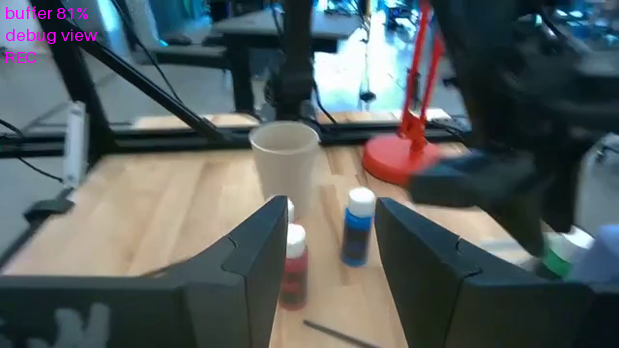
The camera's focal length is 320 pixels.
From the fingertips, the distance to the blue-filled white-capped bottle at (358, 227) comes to 9.8 inches.
